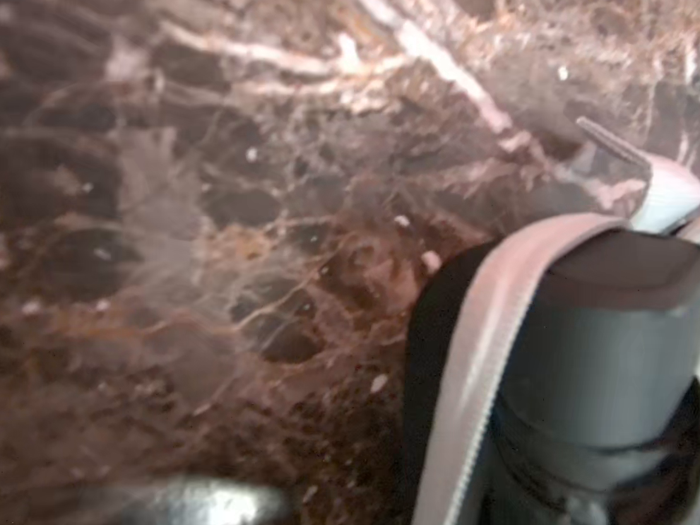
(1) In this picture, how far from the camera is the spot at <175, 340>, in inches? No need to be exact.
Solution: 3 inches.
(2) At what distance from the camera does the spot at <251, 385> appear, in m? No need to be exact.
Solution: 0.09 meters.
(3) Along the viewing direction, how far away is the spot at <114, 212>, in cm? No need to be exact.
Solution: 8 centimeters.
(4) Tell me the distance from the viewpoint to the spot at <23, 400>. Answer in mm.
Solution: 73 millimeters.
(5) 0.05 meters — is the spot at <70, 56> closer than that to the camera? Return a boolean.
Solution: False
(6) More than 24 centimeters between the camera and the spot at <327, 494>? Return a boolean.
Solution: False
